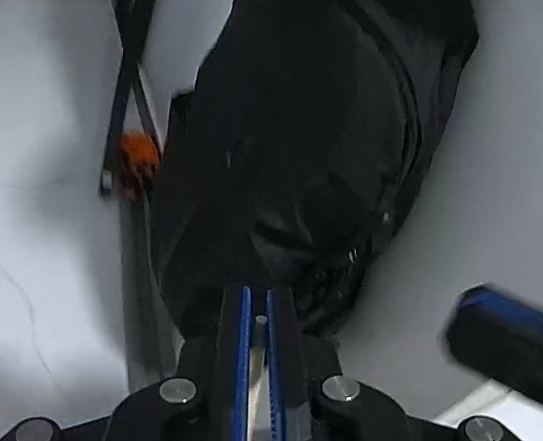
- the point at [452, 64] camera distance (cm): 30.9
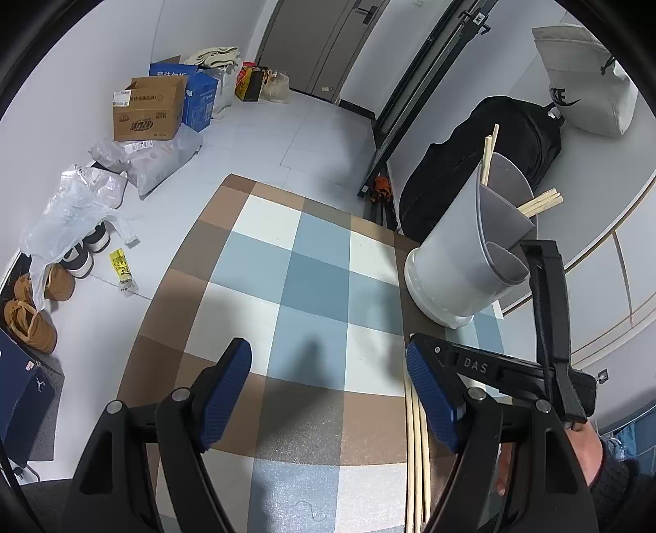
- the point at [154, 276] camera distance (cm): 57.4
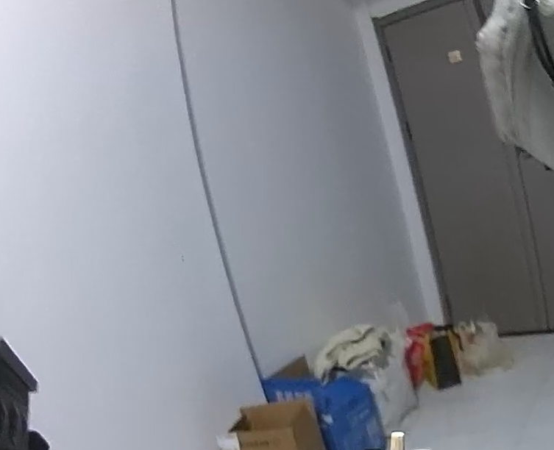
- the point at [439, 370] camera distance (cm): 181.9
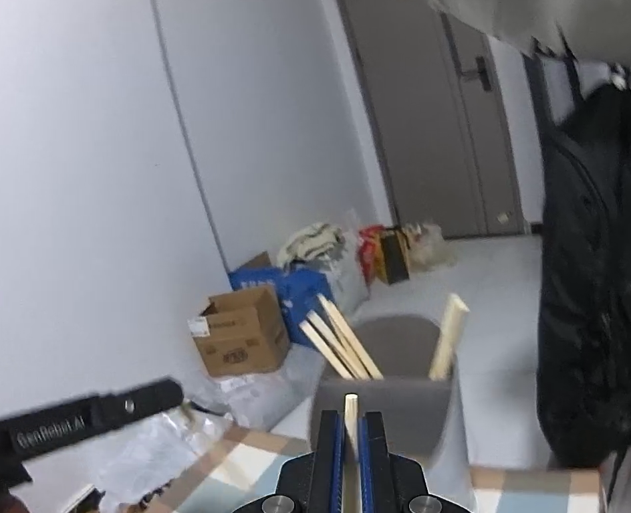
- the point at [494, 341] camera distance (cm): 127.6
